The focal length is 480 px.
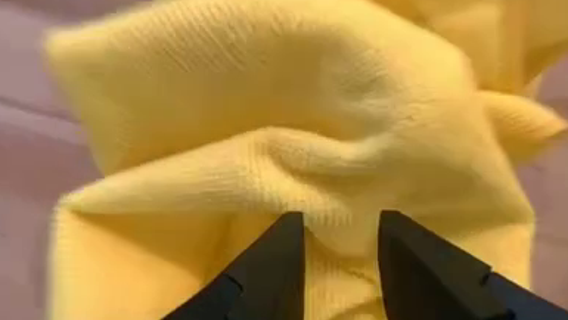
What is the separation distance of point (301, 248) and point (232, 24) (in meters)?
0.06

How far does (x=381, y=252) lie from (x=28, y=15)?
0.726 ft

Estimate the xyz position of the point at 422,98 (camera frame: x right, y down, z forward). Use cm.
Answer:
(3.3, -1.5, 11.3)

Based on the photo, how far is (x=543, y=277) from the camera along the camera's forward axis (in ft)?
0.78

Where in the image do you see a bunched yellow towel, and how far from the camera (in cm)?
(294,118), 13.1 cm

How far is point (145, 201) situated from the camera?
0.13 metres

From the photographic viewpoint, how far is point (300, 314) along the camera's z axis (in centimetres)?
8.8

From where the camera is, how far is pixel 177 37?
0.396 feet

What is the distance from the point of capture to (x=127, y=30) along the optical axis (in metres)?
0.12

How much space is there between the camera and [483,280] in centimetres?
7.1

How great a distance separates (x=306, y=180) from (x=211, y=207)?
2.7 centimetres

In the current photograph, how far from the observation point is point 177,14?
0.12 metres

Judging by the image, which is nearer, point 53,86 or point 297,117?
point 297,117

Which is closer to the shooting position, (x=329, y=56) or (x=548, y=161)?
(x=329, y=56)

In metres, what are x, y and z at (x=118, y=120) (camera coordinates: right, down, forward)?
(-0.046, -0.011, 0.136)

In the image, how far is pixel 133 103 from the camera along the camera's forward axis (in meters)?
0.13

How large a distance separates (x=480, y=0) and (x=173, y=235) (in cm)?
11.4

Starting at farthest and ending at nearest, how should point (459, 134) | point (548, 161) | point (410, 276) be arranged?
point (548, 161)
point (459, 134)
point (410, 276)
